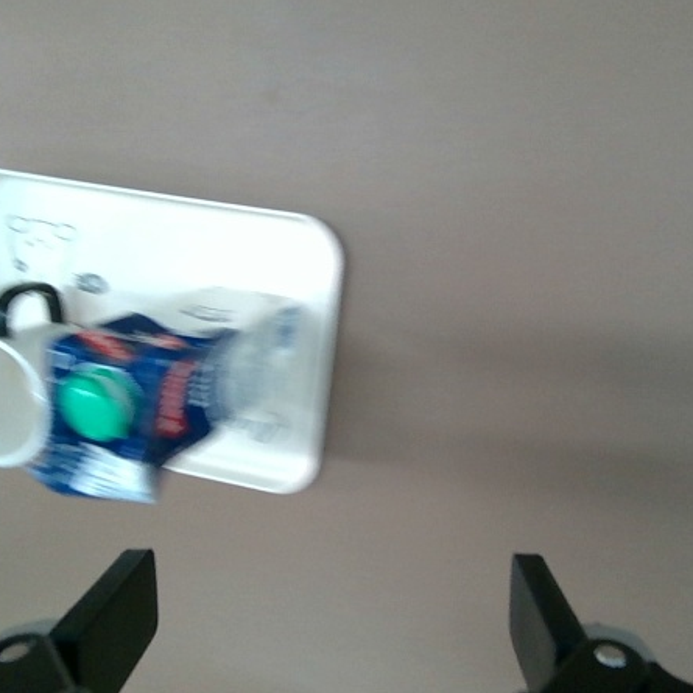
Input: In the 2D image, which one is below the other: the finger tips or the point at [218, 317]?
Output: The finger tips.
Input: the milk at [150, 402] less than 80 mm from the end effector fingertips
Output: No.
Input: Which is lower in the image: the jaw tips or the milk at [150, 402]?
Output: The jaw tips.
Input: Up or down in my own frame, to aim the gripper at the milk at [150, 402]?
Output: Up.
